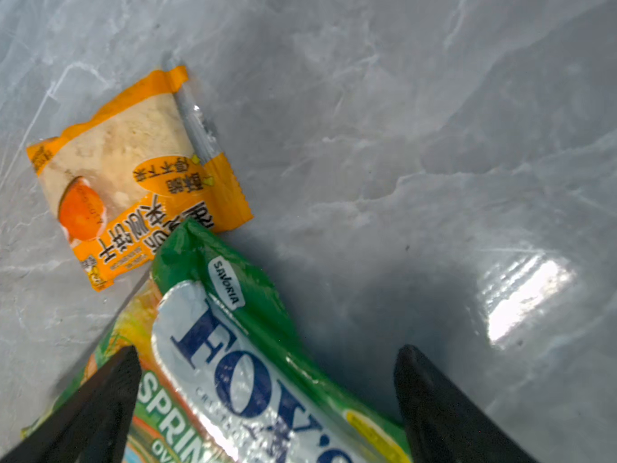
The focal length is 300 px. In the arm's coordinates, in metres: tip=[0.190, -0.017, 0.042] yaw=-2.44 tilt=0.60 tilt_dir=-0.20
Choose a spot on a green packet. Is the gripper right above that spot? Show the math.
Green packet: pixel (238, 402)
Where the gripper would land: (276, 342)
Gap right in the picture ≈ -0.009 m
Gap up in the picture ≈ -0.016 m
Picture right, in the arm's axes = (cos(yaw), sin(yaw)) = (cos(-2.44), sin(-2.44)) = (-0.764, -0.645)
Picture up, in the arm's axes = (-sin(yaw), cos(yaw)) = (0.645, -0.764)
Move = gap right × picture right + gap up × picture up = -0.009 × (-0.764, -0.645) + (-0.016) × (0.645, -0.764) = (-0.003, 0.018) m
Goal = tip + move = (0.190, -0.017) + (-0.003, 0.018) = (0.187, 0.001) m
Length of the move = √((-0.003)² + 0.018²) = 0.018 m
Lined up (within 0.02 m)? 0.018 < 0.02, so yes
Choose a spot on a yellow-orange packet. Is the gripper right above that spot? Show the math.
Yellow-orange packet: pixel (124, 173)
Where the gripper would land: (276, 342)
Gap right in the picture ≈ -0.066 m
Gap up in the picture ≈ 0.056 m
Picture right, in the arm's axes = (cos(yaw), sin(yaw)) = (cos(-2.44), sin(-2.44)) = (-0.764, -0.645)
Picture up, in the arm's axes = (-sin(yaw), cos(yaw)) = (0.645, -0.764)
Move = gap right × picture right + gap up × picture up = -0.066 × (-0.764, -0.645) + 0.056 × (0.645, -0.764) = (0.087, 0.000) m
Goal = tip + move = (0.190, -0.017) + (0.087, 0.000) = (0.277, -0.017) m
Length of the move = √(0.087² + 0.000²) = 0.087 m
Lined up (within 0.02 m)? 0.087 ≥ 0.02, so no
